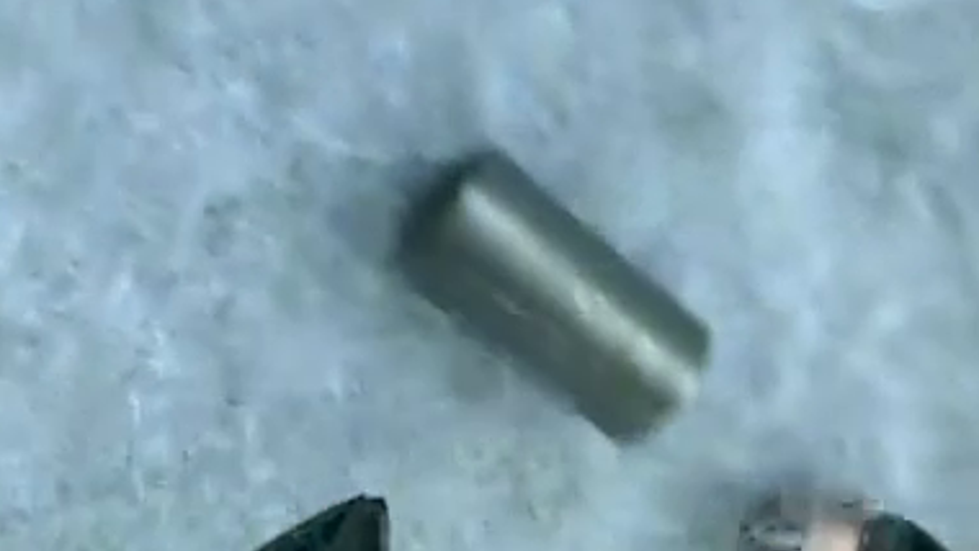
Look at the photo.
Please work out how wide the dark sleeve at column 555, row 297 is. 17 mm
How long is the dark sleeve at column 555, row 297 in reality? 40 mm
